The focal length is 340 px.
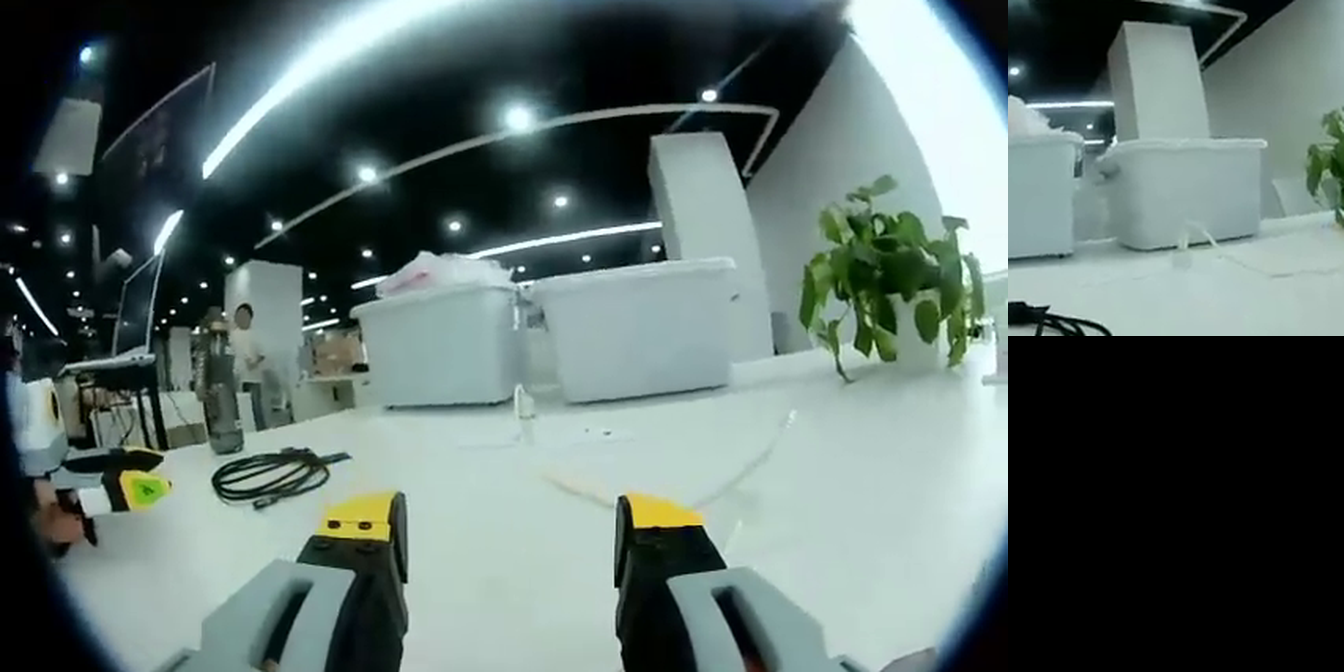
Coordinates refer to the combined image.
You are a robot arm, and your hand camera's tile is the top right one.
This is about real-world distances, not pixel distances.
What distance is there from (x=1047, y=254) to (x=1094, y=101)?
4667 millimetres

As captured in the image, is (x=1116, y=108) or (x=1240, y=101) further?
(x=1240, y=101)

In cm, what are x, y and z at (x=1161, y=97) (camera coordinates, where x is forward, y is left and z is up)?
(317.2, 11.7, 66.2)

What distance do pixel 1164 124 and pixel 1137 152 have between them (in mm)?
2430

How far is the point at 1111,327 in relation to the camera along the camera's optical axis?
283mm

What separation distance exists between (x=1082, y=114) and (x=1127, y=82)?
2559mm

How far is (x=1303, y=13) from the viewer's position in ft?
9.745

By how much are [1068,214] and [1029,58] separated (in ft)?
12.576

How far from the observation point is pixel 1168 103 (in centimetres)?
318.7

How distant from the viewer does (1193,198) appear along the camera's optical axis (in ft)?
2.593

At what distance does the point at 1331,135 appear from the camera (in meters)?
0.912

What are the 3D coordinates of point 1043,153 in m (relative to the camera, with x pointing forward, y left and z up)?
(0.683, 0.278, 0.033)

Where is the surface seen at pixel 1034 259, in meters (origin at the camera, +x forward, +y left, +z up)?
(0.699, 0.314, -0.208)

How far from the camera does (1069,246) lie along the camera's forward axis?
71.3cm

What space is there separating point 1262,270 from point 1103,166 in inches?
19.38

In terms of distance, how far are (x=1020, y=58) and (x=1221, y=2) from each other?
99.62 inches

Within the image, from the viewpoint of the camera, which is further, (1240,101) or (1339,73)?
(1240,101)

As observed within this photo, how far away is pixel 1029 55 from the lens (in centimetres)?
379.6

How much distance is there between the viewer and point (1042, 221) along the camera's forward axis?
0.684 m

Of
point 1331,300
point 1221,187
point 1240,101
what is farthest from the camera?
point 1240,101

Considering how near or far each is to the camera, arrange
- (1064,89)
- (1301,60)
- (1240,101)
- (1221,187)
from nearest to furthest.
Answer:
(1221,187) < (1301,60) < (1240,101) < (1064,89)

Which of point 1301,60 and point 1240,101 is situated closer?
point 1301,60

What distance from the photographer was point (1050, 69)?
4266 mm
